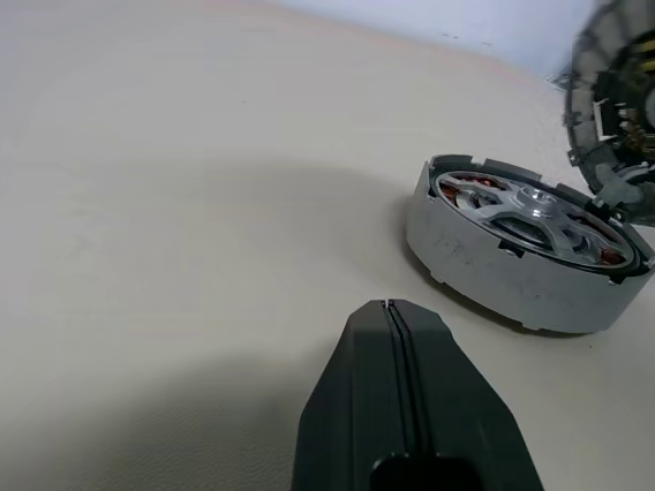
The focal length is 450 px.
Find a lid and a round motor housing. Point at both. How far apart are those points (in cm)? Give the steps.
Lid: pixel (641, 120), depth: about 15.6 cm
Round motor housing: pixel (526, 247), depth: about 14.9 cm
Difference in the image plane: about 6.3 cm
Depth difference = 15.6 - 14.9 = 0.7 cm
Total distance = sqrt(difference in the image plane^2 + depth difference^2) = sqrt(6.3^2 + 0.7^2) = 6.3 cm
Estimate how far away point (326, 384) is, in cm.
7.2
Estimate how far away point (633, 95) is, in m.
0.15
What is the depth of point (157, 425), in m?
0.10
